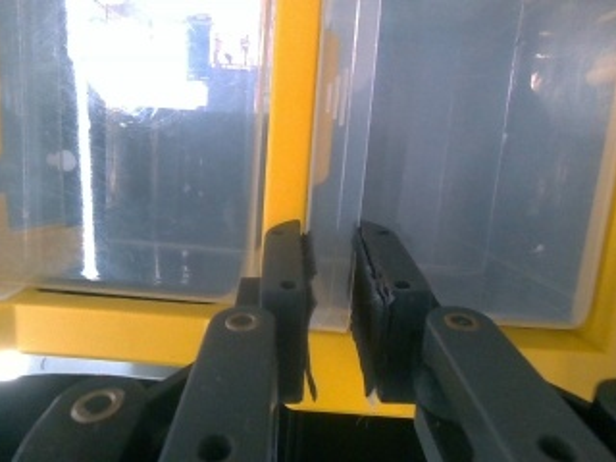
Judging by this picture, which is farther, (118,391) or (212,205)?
(212,205)

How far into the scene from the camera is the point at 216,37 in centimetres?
9.7

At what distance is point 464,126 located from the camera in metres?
0.104

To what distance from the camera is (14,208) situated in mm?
102

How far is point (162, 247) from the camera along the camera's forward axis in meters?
0.109

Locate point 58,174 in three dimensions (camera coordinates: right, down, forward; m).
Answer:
(-0.065, -0.015, 0.105)

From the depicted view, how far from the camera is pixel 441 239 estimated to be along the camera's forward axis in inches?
4.33

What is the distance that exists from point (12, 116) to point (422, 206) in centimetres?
10.5

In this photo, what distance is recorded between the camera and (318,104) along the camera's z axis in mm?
93

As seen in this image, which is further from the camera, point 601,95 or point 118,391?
point 601,95

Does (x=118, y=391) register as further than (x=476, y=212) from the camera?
No

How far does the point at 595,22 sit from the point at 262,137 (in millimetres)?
82

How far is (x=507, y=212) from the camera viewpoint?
0.358 feet

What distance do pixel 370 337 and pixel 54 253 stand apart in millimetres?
85

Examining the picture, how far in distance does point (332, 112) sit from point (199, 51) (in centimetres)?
3.5

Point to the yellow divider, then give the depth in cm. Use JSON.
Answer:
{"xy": [285, 116], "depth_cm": 9.3}

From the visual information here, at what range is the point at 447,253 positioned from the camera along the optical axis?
11.1 centimetres

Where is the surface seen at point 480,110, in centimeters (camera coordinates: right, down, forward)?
(4.2, -2.9, 10.4)
